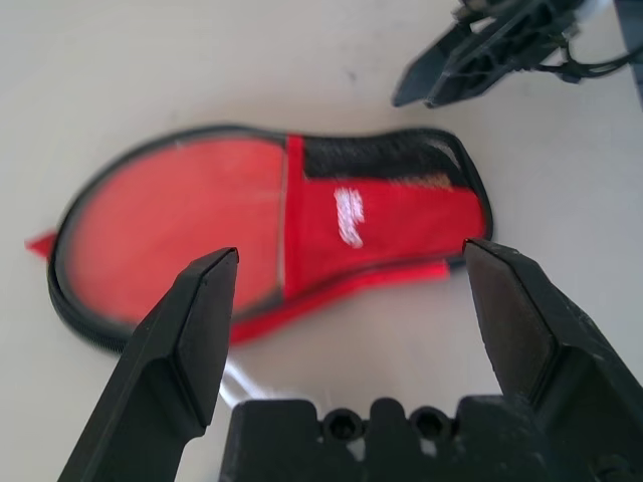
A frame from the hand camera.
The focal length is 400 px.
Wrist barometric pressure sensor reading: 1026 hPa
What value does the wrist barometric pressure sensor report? The wrist barometric pressure sensor reports 1026 hPa.
Tell me how far into the scene point (88,177) sits, measured from the camera. Measured from the camera, point (88,177) is 32.2 cm away.
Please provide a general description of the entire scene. A red and black case with a rounded end lies on a pale, smooth surface. Two dark gripper fingers extend from the lower edge of the image, and another dark mechanical part with a cable is visible at the upper right. The image is somewhat blurred.
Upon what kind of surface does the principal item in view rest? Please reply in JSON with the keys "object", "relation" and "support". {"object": "case", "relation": "on", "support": "pale, smooth surface"}
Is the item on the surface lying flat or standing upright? The item is lying flat on the surface.
The case near (271,226) is how far from the camera? The range from the camera to the case near (271,226) is 27.1 cm.
Please tell me whether point (101,59) or point (500,105) is farther from the camera. Between point (500,105) and point (101,59), the one that lies farther from the camera is point (101,59).
Which of point (49,211) and point (168,18) is the camera farther from? Between point (49,211) and point (168,18), the object deeper in the scene is point (168,18).
